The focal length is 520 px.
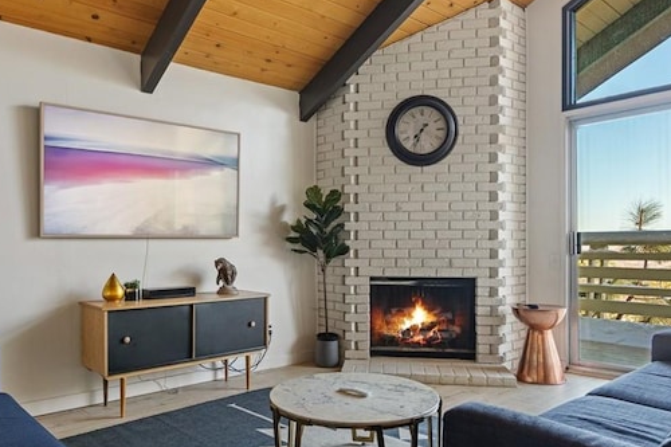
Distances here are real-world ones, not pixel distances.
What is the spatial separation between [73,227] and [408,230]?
8.59 feet

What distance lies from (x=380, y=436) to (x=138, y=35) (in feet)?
9.94

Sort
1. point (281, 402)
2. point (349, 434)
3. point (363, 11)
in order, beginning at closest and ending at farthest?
point (281, 402), point (349, 434), point (363, 11)

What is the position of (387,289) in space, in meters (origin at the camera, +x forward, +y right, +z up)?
(4.58, 0.44, -0.57)

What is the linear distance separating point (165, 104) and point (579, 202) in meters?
3.46

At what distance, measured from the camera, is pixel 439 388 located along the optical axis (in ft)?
12.8

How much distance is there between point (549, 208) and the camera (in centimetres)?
459

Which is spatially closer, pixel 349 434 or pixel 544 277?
pixel 349 434

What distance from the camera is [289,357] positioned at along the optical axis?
4656 mm

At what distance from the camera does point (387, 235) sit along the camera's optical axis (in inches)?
179

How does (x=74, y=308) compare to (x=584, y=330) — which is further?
(x=584, y=330)

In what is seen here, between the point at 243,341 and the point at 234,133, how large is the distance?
1.68 meters

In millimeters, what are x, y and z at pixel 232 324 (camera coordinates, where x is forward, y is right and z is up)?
(3717, -743, -726)

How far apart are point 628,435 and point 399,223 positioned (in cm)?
278

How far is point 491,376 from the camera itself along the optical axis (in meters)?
4.04

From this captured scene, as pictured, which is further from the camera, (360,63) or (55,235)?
(360,63)

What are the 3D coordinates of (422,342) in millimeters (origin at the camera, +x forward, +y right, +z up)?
(4507, 733, -1022)

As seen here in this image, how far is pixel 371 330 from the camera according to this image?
4.58 m

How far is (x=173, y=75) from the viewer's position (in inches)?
154

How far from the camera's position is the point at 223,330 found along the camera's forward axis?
366 cm

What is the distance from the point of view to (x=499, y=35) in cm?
437

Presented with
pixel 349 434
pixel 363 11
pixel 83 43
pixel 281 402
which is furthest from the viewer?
pixel 363 11

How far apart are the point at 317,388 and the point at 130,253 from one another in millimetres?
1944
